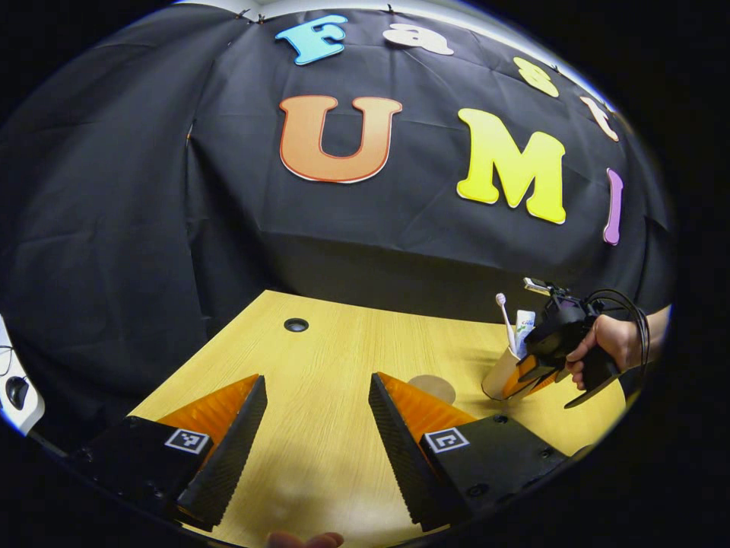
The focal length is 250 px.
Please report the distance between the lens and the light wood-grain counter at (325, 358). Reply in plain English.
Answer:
The camera is 0.388 m from the light wood-grain counter at (325, 358).
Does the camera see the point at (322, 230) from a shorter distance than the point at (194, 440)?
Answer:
No.
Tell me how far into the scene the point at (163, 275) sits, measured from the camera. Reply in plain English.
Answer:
It's 0.451 m away.
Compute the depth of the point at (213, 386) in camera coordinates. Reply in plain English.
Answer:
That's 0.264 m.
